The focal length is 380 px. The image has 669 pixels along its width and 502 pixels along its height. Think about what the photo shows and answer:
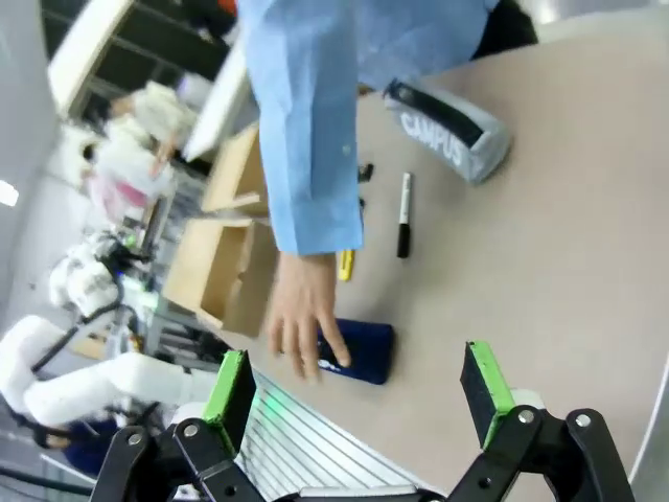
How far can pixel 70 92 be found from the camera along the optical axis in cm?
402.2

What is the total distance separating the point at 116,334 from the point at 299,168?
3.266 m

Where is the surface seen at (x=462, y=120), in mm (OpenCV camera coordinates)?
(150, -163, 413)

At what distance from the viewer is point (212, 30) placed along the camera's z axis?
3.825m

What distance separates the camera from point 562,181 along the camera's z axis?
1.213 ft

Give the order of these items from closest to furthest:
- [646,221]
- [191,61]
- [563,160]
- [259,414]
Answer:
[646,221] < [563,160] < [259,414] < [191,61]

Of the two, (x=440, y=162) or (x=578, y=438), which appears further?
(x=440, y=162)

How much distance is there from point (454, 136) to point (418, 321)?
245 millimetres

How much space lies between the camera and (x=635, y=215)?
29.3cm

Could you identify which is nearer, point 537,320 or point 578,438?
point 578,438

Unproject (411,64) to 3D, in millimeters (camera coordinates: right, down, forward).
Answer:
(140, -357, 631)

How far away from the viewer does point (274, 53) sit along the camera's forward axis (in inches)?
13.24

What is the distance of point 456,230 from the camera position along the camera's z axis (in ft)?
1.562

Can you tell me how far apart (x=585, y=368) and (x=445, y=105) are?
1.115 ft

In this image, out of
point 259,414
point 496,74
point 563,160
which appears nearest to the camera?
point 563,160

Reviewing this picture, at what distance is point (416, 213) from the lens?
1.778ft

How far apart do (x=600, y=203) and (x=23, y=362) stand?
115.9 cm

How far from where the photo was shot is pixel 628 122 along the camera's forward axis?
0.312 meters

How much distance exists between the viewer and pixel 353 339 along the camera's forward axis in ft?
1.735

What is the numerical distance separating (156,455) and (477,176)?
450 millimetres

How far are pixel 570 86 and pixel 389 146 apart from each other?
327mm

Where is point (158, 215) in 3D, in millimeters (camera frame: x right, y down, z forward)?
(-1170, -285, 2341)

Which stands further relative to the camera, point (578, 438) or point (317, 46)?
point (317, 46)
